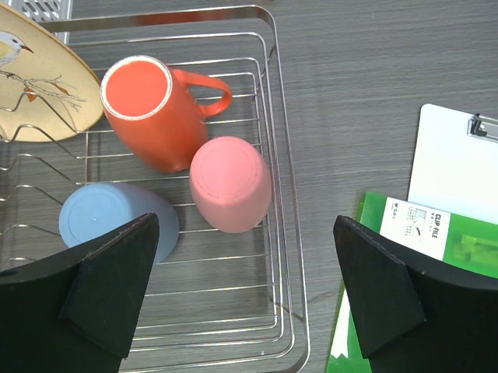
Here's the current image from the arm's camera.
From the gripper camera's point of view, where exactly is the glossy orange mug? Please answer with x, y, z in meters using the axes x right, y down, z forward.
(-0.073, -0.056, 0.230)
